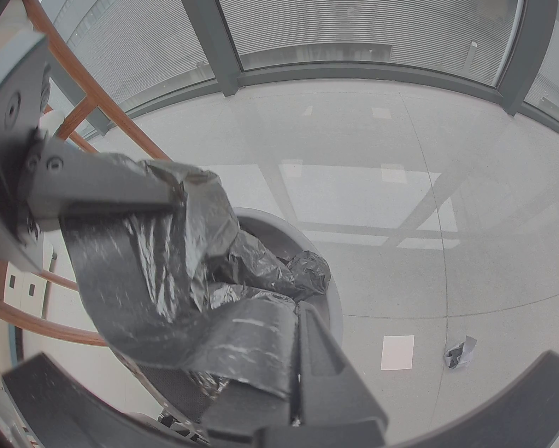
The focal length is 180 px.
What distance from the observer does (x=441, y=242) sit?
0.985ft

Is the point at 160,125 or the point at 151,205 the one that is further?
the point at 160,125

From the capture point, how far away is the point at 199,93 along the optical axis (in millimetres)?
789

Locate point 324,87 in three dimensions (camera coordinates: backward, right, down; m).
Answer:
(-0.589, 0.172, -0.536)

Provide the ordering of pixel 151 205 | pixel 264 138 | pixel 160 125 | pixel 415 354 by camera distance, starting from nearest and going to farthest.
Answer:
pixel 151 205
pixel 415 354
pixel 264 138
pixel 160 125

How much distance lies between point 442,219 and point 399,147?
22.7 centimetres

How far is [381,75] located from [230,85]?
0.652 metres

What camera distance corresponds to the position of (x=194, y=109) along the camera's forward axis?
0.750 metres

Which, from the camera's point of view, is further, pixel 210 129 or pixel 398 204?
pixel 210 129

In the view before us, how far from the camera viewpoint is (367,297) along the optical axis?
310 millimetres

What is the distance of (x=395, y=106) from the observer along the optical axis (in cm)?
47.1

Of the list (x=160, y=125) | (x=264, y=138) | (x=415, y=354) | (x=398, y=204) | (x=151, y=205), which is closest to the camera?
(x=151, y=205)

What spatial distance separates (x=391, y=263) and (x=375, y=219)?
100 mm

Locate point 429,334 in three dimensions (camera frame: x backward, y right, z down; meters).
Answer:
(-0.249, 0.278, 0.218)

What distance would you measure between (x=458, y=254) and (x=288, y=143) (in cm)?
51.8

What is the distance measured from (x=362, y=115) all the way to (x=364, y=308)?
0.545 meters

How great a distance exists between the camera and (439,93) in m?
0.454

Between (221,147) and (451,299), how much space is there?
748 millimetres

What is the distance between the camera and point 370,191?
38.5cm

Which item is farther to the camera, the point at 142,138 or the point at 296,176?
the point at 296,176

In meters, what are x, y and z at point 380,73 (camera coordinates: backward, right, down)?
(-0.520, 0.395, -0.601)

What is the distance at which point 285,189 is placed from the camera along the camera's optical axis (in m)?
0.442

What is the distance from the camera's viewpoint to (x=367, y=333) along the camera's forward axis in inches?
11.29
